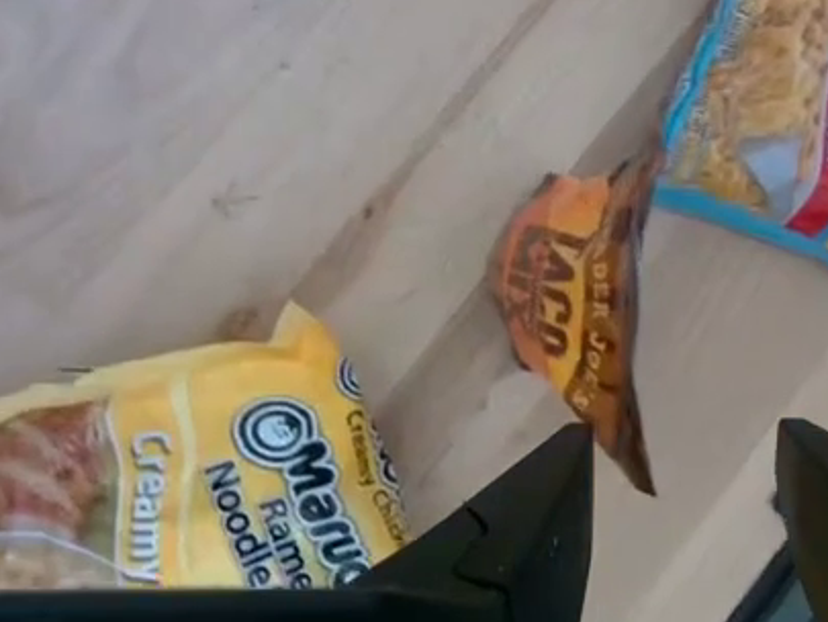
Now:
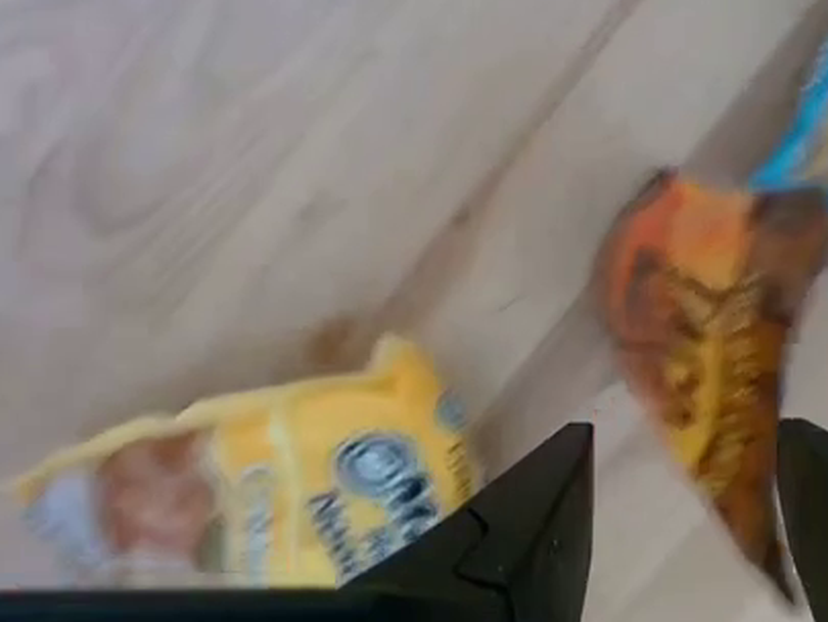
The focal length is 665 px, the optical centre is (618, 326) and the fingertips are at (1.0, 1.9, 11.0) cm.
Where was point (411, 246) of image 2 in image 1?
[320, 234]
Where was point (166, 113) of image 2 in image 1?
[86, 105]
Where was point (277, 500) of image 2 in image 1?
[171, 468]
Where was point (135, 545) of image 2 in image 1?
[18, 517]
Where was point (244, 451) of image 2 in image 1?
[140, 419]
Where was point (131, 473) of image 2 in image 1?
[20, 443]
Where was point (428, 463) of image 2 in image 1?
[327, 430]
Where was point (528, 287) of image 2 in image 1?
[429, 279]
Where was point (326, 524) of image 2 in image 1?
[221, 493]
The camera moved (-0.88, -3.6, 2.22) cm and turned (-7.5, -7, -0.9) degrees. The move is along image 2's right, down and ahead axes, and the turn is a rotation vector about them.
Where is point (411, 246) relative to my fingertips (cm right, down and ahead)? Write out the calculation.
Same point in image 1: (320, 234)
Lens distortion: small
Corrected for the turn = (320, 234) rotated by (7.5, 7, 0.9) degrees = (409, 145)
Disparity in y = 145 - 246 = -101 px
Pixels from centre = 145 - 326 = -181 px
Depth = (focal length · move down - pixels from centre · move ahead) / disparity = (665 · (-3.6) - (-181) · 2.22) / (-101) = (-2394 - (-401.82)) / (-101) = -1992.18 / (-101) = 19.7 cm
Right of the camera = (x - centre x) · depth / focal length = (411 - 618) · 19.7 / 665 = -6.1 cm
Down from the camera = (y - centre y) · depth / focal length = (246 - 326) · 19.7 / 665 = -2.4 cm
From the fingertips = (right, down, depth) - fingertips = (-6.1, -2.4, 19.7) - (1.0, 1.9, 11.0) = (-7.1, -4.3, 8.7) cm
Between the fingers? no
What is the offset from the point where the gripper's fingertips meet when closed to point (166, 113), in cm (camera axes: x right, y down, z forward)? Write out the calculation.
Same point in image 1: (86, 105)
Lens distortion: small
Corrected for the turn = (86, 105) rotated by (7.5, 7, 0.9) degrees = (189, 20)
Disparity in y = 20 - 113 = -93 px
Pixels from centre = 20 - 326 = -306 px
Depth = (focal length · move down - pixels from centre · move ahead) / disparity = (665 · (-3.6) - (-306) · 2.22) / (-93) = (-2394 - (-679.32)) / (-93) = -1714.68 / (-93) = 18.4 cm
Right of the camera ≈ -12.7 cm
Down from the camera ≈ -6.0 cm
From the fingertips = (right, down, depth) - fingertips = (-12.7, -6.0, 18.4) - (1.0, 1.9, 11.0) = (-13.7, -7.9, 7.4) cm
Between the fingers? no
